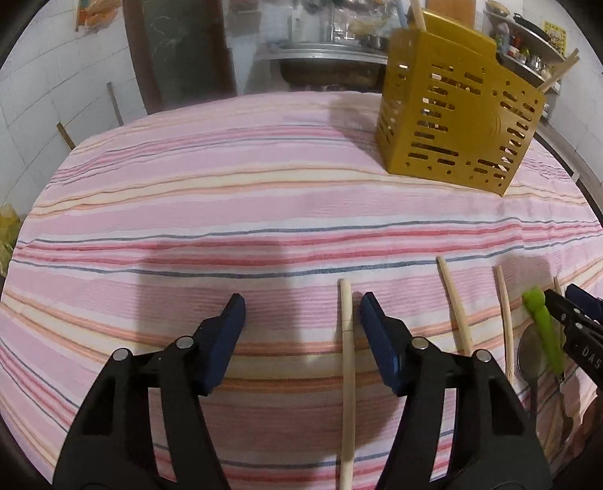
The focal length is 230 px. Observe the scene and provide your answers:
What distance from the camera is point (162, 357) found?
63 millimetres

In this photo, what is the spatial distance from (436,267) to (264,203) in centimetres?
12.8

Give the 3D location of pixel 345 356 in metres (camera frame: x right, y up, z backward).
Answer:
(0.022, -0.058, -0.106)

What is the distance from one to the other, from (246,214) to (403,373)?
0.135 meters

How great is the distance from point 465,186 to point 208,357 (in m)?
0.251

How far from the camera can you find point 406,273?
0.432ft

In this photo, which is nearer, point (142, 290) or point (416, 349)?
point (416, 349)

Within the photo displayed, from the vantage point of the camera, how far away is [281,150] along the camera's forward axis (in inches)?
8.07

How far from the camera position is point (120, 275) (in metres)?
0.126

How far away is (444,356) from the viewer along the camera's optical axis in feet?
0.211

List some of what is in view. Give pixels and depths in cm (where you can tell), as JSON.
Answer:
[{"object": "pink striped tablecloth", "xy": [226, 211], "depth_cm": 16.1}, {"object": "green-handled utensil", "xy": [543, 324]}, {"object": "pale wooden chopstick", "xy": [347, 377], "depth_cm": 9.9}, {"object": "yellow slotted utensil holder", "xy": [452, 113], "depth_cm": 13.7}]

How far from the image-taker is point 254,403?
3.58 inches

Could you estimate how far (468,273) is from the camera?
0.129 meters

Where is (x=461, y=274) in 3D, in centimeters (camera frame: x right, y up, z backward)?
(10.7, -2.3, -12.9)

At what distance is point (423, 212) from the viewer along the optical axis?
0.528 feet

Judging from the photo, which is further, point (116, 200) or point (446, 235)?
point (116, 200)

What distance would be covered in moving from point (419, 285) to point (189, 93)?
1.645m

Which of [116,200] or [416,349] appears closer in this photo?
[416,349]
